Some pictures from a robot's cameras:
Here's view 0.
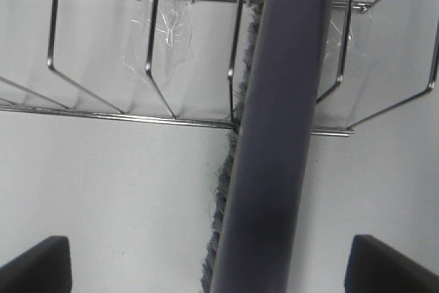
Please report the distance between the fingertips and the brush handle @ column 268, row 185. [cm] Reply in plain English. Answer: The distance from the fingertips to the brush handle @ column 268, row 185 is 4.2 centimeters.
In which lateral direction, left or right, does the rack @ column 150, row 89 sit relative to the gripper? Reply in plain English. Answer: Relative to the end effector, the rack @ column 150, row 89 falls on the left.
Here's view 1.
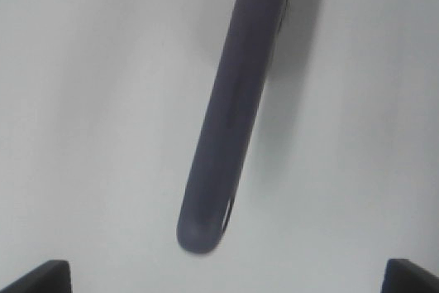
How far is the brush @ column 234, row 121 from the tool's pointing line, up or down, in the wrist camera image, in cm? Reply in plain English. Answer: In the wrist camera image, the vertical offset of the brush @ column 234, row 121 from the gripper's pointing line is 2.2 centimeters up.
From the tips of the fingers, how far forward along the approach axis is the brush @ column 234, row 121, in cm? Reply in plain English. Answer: The brush @ column 234, row 121 lies ahead of the gripper tips, along the gripper axis, by 12.2 centimeters.
